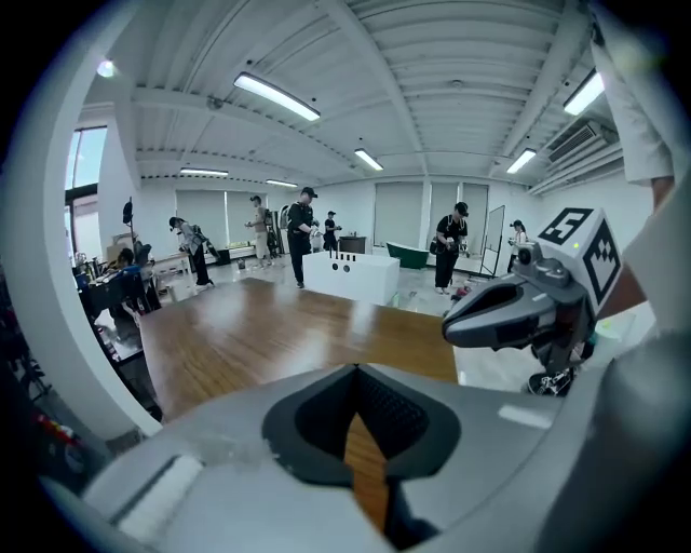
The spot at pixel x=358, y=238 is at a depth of 4.88 metres.
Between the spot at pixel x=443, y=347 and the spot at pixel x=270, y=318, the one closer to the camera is the spot at pixel x=443, y=347.
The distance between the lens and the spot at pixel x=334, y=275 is 2.41 metres.
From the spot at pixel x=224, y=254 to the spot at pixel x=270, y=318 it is 5.44 metres.
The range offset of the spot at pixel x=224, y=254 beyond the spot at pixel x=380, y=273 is 2.24 metres.
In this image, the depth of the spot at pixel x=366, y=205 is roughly 4.69 metres.
